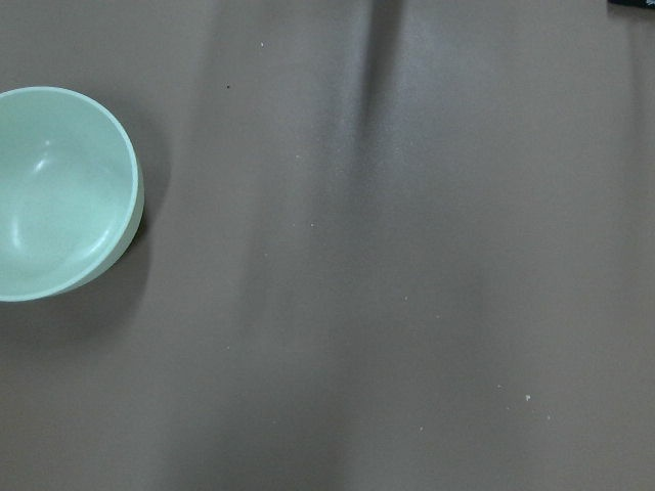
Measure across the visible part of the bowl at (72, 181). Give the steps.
True size ≈ 12.5 cm
Opposite edges: (71, 91), (71, 288)
Apparent size = 288 − 91 = 197 px
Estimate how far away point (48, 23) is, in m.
0.371
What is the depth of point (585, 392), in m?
0.309
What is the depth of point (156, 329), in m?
0.320
